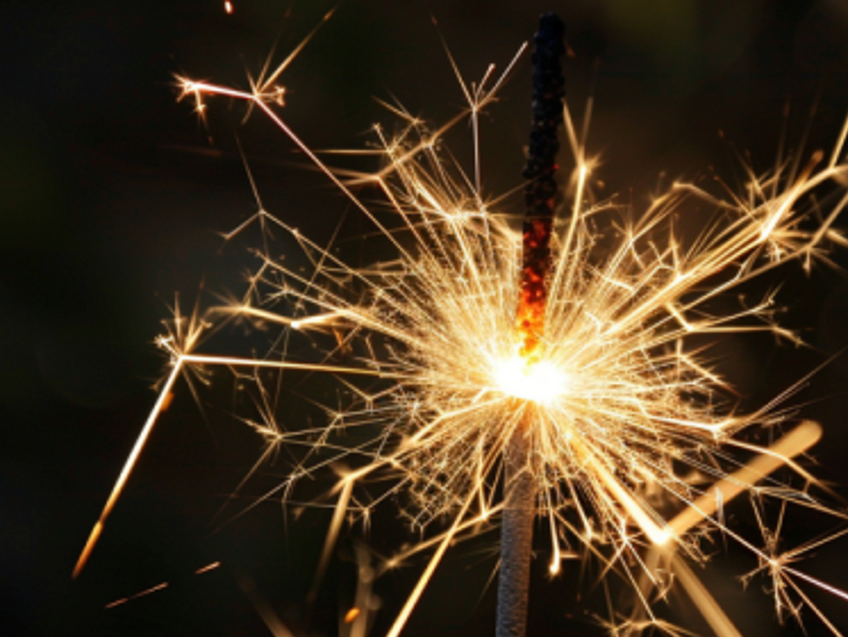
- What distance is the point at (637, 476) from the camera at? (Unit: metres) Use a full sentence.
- The point at (637, 476) appears at a camera distance of 0.119 m.
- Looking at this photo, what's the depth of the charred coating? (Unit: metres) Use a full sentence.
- The camera is separated from the charred coating by 0.103 m.
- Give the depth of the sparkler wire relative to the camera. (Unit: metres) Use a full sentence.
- From the viewpoint of this photo, the sparkler wire is 0.111 m away.
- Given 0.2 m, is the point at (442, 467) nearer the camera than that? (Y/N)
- Y
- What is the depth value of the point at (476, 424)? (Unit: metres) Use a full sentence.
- By my estimate, the point at (476, 424) is 0.122 m from the camera.
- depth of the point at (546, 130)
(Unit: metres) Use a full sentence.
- Along the camera's viewing axis, the point at (546, 130) is 0.103 m out.
